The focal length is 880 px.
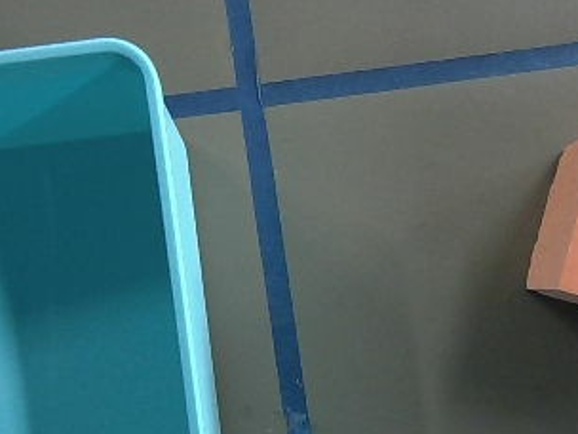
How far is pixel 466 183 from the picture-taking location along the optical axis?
36.6 cm

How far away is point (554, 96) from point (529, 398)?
0.420ft

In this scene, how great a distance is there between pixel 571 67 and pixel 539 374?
0.428 ft

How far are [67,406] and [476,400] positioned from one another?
0.17 m

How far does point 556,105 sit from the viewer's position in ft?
1.20

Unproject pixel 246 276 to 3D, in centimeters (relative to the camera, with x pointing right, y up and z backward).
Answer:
(-1.7, -2.5, -36.8)

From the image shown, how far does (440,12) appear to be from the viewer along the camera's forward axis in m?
0.37

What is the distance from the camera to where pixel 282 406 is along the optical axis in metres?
0.36

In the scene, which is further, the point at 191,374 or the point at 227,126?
the point at 227,126

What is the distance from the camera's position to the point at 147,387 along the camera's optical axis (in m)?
0.37

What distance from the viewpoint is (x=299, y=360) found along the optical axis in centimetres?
36.5

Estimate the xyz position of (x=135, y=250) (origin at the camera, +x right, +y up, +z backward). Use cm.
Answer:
(-6.2, -1.4, -36.9)

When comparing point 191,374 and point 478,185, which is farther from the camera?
point 478,185

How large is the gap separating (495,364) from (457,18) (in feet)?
0.48

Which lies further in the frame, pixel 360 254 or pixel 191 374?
pixel 360 254

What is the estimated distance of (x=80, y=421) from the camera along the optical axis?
366 millimetres

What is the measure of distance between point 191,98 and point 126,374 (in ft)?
0.38

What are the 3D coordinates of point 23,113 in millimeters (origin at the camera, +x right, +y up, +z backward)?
(-93, 37, -327)

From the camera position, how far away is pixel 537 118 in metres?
0.37

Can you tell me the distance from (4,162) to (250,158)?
3.86 inches

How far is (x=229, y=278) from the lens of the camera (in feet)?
1.21
